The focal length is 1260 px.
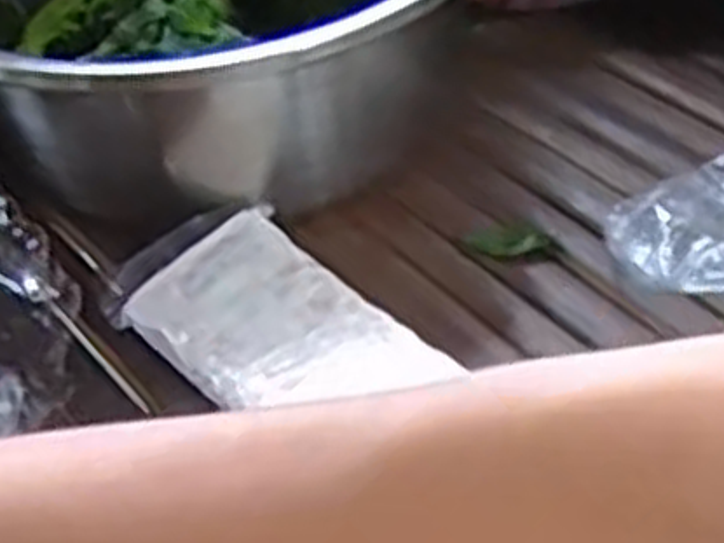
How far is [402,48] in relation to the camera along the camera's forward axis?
0.61 meters

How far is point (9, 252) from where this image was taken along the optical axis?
2.024 ft

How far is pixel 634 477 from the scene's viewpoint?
0.538 feet

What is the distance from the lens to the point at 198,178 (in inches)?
24.51

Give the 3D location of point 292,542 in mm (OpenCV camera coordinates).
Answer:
(-9, 37, 173)

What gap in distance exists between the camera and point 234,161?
60.5 cm

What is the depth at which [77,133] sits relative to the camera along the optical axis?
2.041 ft

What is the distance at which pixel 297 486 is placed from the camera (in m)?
0.17

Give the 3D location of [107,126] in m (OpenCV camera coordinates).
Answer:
(-0.122, -0.070, 0.610)

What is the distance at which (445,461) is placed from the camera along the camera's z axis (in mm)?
170

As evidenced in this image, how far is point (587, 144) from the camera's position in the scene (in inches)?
27.03

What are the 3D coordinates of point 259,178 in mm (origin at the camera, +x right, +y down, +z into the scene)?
(-49, -45, 610)
